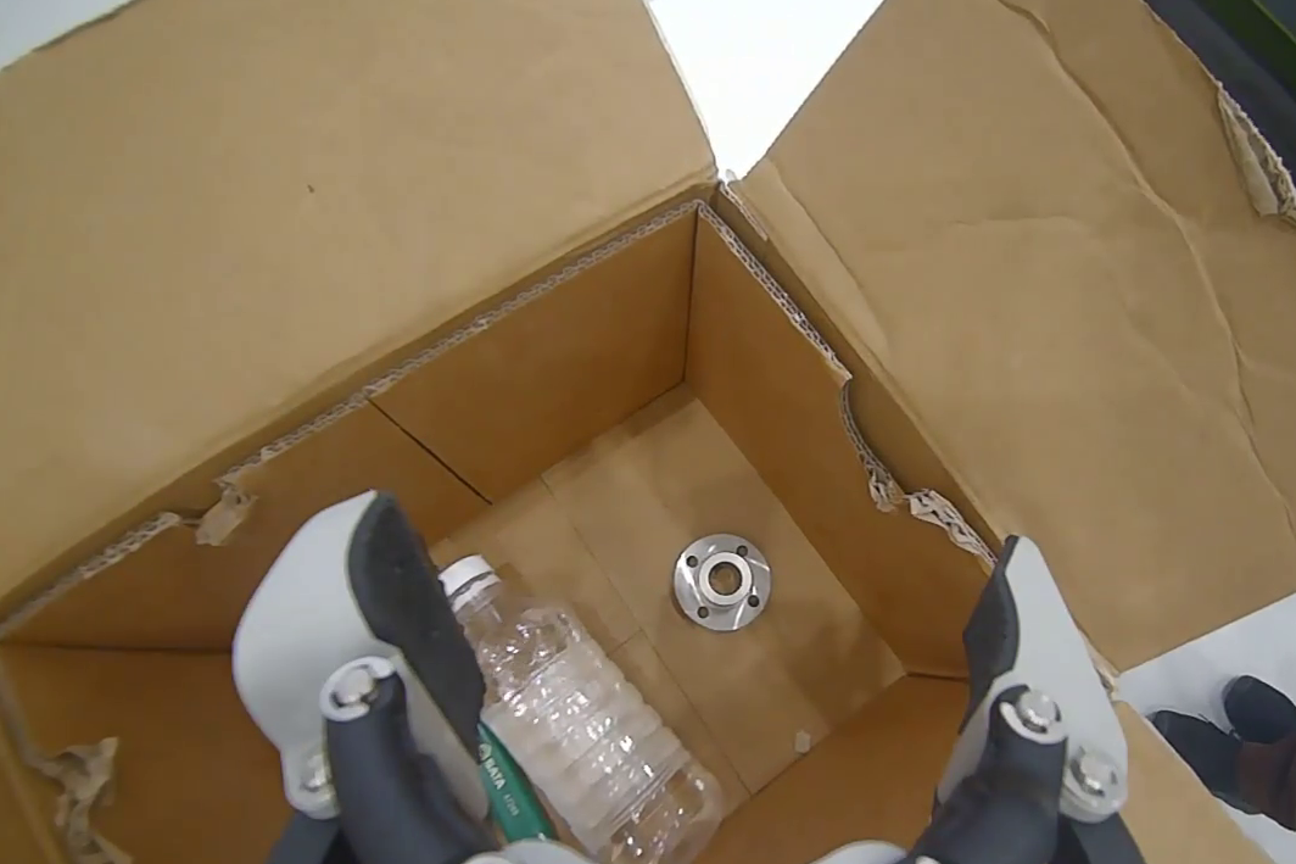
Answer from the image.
**What's the distance from my viewpoint to the box?**
18.2 centimetres.

**Any idea how wide the round metal flange is?**
5.7 centimetres.

